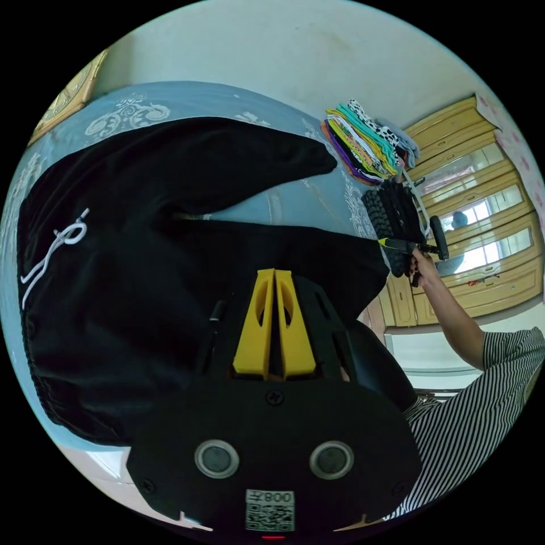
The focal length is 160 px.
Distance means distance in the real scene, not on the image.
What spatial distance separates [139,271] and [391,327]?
202.0 cm

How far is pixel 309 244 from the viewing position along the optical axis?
29.9cm

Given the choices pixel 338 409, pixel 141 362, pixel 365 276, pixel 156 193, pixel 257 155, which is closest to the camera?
pixel 338 409

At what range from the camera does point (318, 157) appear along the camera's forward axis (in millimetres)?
412

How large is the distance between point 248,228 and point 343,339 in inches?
8.36

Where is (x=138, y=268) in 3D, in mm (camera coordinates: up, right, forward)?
(10, -152, 141)

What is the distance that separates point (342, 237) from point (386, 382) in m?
0.350

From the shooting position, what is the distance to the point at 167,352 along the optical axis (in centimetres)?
13.9

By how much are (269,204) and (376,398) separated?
1.004 feet

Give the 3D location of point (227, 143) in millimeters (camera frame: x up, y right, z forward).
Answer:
(268, -94, 248)

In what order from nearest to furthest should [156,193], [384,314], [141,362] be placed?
[141,362] < [156,193] < [384,314]

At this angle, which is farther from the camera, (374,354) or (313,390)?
(374,354)

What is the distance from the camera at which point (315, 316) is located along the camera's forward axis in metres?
0.083

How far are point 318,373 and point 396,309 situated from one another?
1797 mm

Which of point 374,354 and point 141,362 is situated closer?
point 141,362

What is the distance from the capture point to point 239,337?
0.073 meters

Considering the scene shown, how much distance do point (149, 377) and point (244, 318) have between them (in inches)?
6.04

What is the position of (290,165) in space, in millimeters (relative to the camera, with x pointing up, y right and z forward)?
(272, 41, 335)

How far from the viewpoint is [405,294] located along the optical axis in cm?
123.5

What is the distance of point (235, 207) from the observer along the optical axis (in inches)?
9.57

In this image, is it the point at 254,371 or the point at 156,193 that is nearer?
the point at 254,371

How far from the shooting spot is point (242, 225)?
0.237m

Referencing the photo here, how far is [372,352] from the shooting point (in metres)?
0.289
